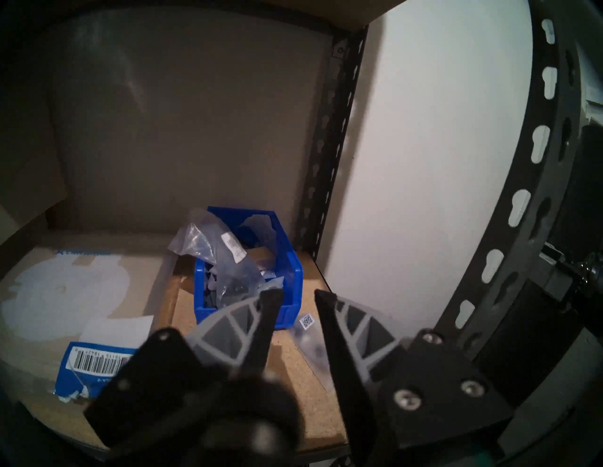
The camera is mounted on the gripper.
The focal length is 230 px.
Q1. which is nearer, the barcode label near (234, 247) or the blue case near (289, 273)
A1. barcode label

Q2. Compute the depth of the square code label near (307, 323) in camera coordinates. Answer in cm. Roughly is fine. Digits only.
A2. 24

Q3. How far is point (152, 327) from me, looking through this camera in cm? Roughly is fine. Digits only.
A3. 16

